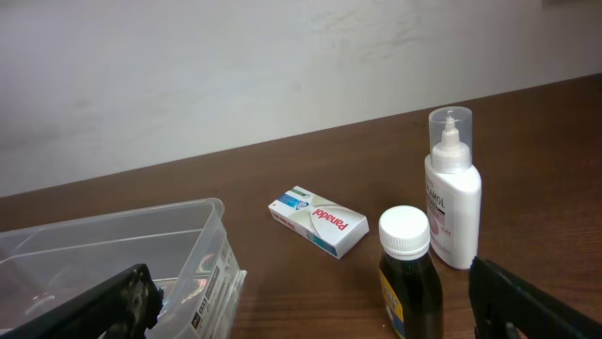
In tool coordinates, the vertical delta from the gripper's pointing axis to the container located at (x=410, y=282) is 7.5 centimetres down.
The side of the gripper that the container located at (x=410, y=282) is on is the right.
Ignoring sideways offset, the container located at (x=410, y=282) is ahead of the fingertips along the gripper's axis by 7.4 centimetres.
